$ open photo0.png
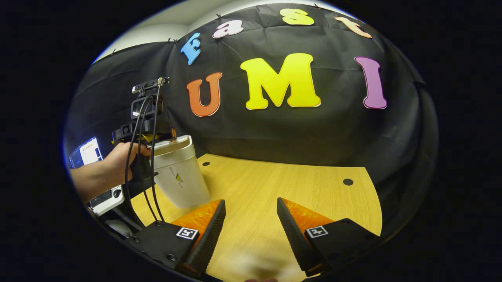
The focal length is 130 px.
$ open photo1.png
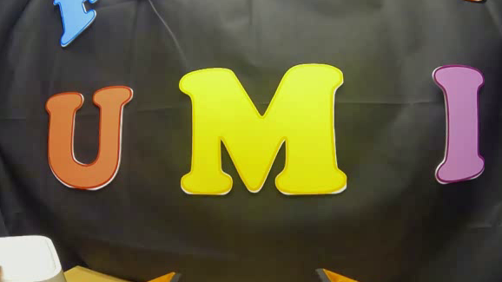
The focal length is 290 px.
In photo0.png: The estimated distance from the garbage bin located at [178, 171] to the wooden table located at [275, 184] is 405 mm.
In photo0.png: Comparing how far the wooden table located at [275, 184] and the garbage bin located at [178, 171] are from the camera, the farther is the wooden table.
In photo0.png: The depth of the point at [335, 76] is 384 mm.
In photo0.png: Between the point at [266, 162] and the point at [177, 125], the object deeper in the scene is the point at [177, 125].
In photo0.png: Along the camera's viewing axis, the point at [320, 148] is 559 mm out.
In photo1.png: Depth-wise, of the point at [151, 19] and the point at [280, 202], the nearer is the point at [280, 202].
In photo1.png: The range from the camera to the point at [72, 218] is 615 mm.
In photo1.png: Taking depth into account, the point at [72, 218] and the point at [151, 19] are 640 mm apart.
